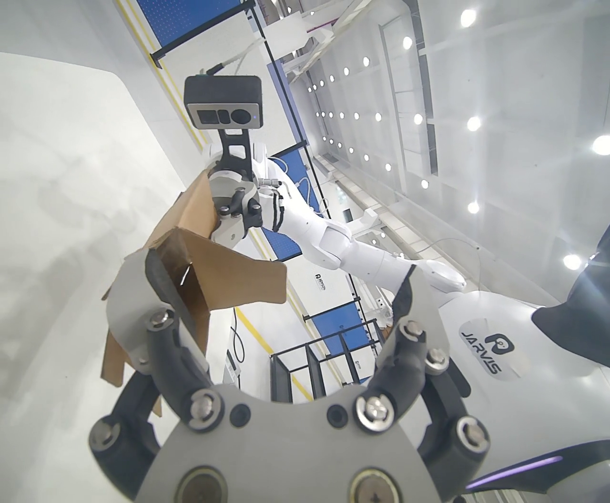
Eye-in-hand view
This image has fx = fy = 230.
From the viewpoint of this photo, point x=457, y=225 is 4.5 m away.
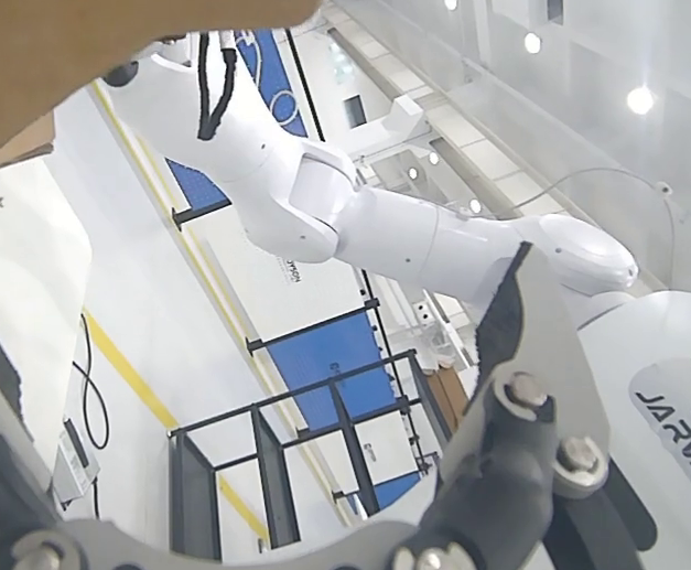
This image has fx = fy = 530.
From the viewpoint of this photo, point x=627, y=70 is 4.4 m away.
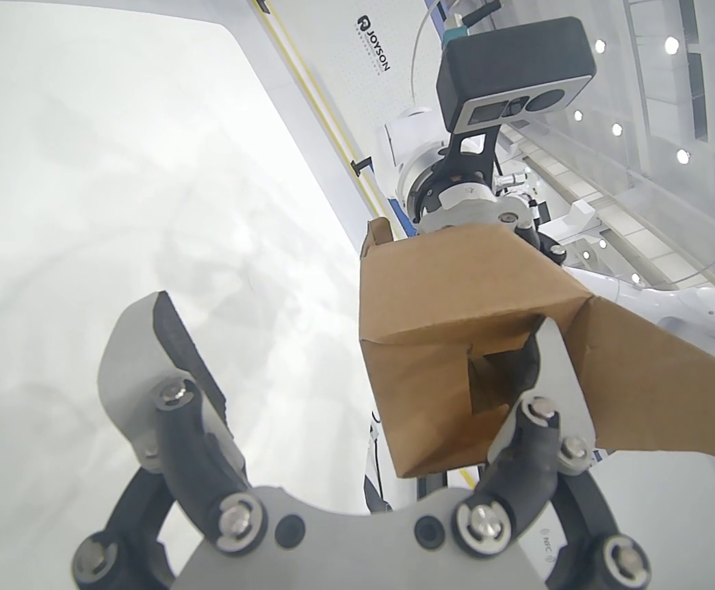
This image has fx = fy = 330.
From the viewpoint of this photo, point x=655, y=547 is 0.3 m away.
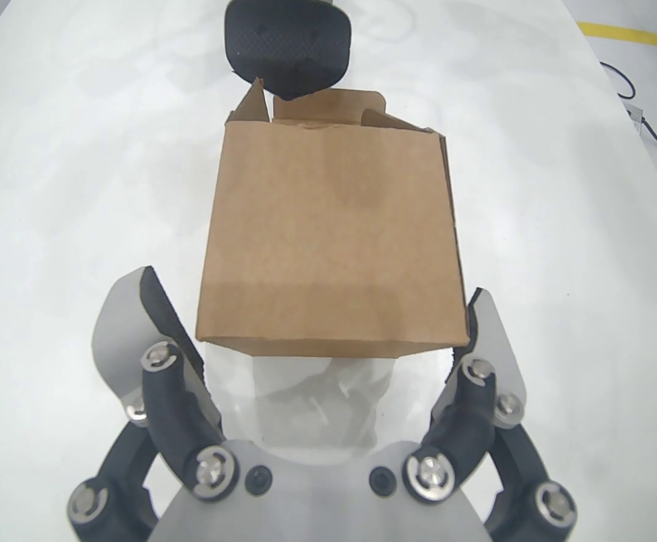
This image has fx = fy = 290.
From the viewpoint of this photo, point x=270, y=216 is 0.1 m away.
